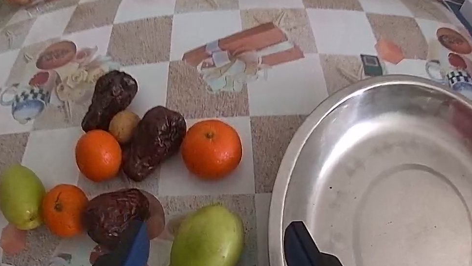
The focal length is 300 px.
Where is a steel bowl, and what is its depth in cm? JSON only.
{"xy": [403, 182], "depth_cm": 19.0}
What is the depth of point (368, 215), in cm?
18.3
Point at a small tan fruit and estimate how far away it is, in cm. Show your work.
Pixel: (122, 127)
Edge pixels: (116, 139), (130, 111)
Span in the image = sqrt((130 - 116)^2 + (139 - 111)^2) = 31 px
Physical span: about 2.3 cm
Distance = focal length * physical span / span in the image = 300 * 2.3 / 31 = 22.3 cm
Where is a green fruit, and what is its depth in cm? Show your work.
Pixel: (208, 241)
Edge pixels: (175, 235), (236, 265)
Span in the image = sqrt((236 - 175)^2 + (265 - 235)^2) = 68 px
Physical span: about 3.8 cm
Distance = focal length * physical span / span in the image = 300 * 3.8 / 68 = 16.8 cm
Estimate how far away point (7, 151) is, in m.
0.233
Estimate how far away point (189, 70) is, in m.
0.249
